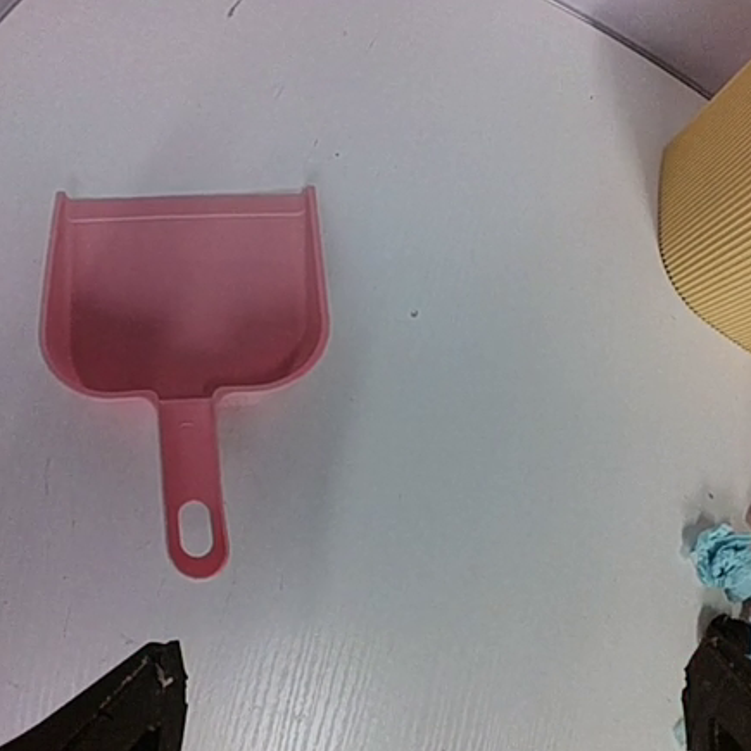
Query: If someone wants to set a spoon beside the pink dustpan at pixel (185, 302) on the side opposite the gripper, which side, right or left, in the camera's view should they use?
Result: Left
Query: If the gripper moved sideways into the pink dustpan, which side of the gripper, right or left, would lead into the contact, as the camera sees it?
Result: Left
